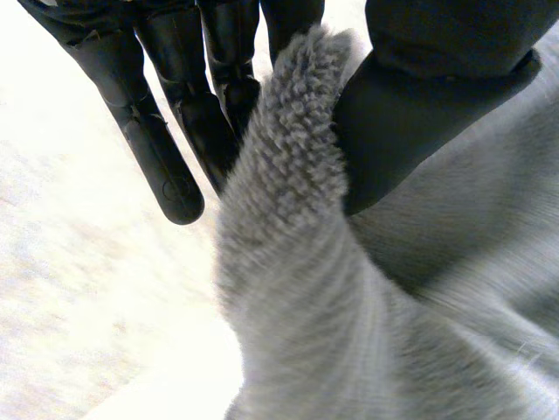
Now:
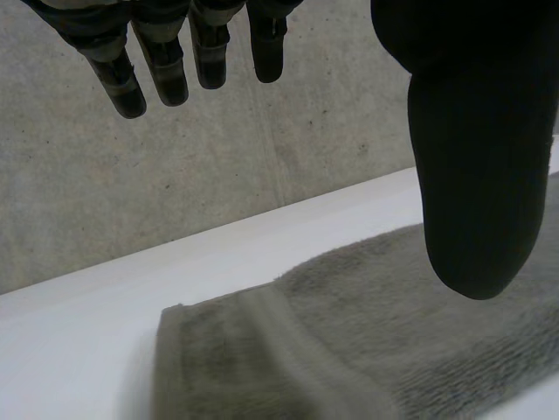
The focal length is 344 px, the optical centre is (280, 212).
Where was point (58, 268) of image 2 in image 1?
out of view
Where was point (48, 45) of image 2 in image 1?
out of view
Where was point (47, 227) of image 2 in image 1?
out of view
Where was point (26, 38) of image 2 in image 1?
out of view
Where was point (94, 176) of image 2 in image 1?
[36, 344]
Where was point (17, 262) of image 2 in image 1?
out of view
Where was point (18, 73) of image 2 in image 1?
out of view
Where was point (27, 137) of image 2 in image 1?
out of view
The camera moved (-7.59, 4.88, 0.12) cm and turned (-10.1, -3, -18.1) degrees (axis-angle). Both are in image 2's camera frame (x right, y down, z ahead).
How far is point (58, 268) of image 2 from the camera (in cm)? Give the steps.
In image 1: out of view, so can't triangulate
Depth by eye: about 58.2 cm
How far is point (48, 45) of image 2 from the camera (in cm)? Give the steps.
In image 1: out of view, so can't triangulate
Depth by eye: about 53.5 cm
